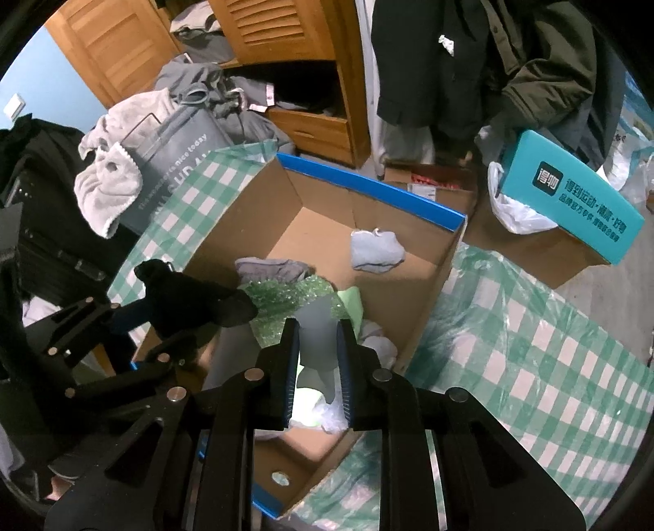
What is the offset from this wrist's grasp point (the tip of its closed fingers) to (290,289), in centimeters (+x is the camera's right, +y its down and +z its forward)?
(-2.7, -1.2, 11.8)

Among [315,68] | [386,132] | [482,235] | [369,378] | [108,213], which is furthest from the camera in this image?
[315,68]

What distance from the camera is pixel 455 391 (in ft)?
0.217

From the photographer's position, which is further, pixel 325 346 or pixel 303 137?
pixel 303 137

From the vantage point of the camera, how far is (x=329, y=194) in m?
0.295

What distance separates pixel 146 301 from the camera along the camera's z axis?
5.43 inches

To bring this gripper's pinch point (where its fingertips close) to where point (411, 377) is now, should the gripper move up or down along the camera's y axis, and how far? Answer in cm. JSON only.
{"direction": "down", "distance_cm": 8.6}

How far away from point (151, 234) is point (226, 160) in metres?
0.220

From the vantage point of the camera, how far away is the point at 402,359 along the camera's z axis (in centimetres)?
17.4

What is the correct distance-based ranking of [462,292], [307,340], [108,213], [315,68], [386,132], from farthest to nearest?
1. [315,68]
2. [386,132]
3. [108,213]
4. [462,292]
5. [307,340]

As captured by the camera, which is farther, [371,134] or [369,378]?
[371,134]

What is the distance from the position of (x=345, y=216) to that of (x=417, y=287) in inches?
5.08

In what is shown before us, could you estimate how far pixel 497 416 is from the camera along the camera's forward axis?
197 millimetres

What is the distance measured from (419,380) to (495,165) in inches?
15.52

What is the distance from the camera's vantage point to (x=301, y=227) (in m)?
0.361

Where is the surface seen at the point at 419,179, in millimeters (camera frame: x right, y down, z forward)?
(295, -244, 653)

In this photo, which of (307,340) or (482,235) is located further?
(482,235)

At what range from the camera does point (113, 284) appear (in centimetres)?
41.9

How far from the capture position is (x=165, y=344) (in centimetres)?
12.1

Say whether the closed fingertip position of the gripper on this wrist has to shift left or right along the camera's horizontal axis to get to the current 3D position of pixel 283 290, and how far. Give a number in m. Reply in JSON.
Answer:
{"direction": "left", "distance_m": 0.033}

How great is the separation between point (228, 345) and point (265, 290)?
0.067 meters

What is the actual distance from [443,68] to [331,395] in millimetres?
525

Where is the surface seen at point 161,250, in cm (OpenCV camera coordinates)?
(-30.1, -2.6, 42.4)

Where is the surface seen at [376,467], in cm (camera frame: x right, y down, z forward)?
(6.4, 21.6, 19.9)

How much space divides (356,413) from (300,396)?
0.582 ft

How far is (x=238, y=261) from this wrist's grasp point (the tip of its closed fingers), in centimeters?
16.2

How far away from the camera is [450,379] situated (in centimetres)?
22.3
